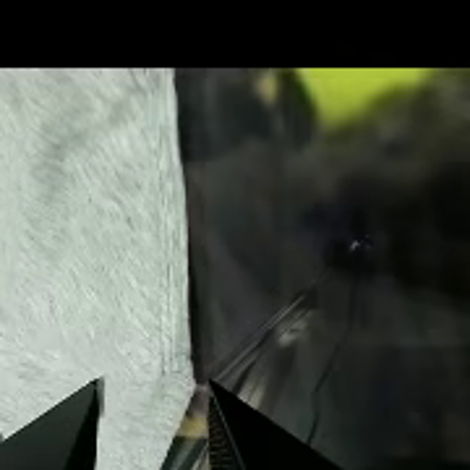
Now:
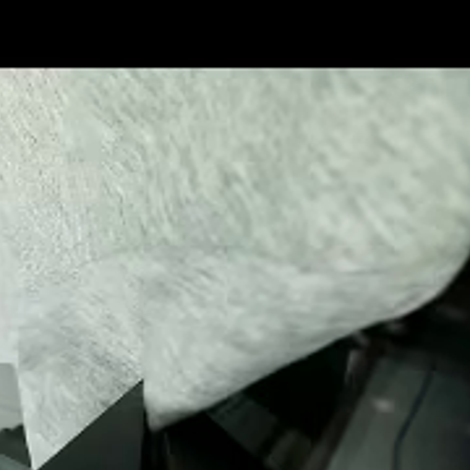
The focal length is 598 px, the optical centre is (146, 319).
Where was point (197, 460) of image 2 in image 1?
on the gripper
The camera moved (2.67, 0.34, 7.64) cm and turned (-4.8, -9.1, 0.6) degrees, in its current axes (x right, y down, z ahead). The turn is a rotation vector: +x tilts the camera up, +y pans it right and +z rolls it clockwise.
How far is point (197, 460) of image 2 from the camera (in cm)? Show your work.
Match in image 1: it moves with the camera, so can't triangulate
Depth by eye ≈ 13.9 cm
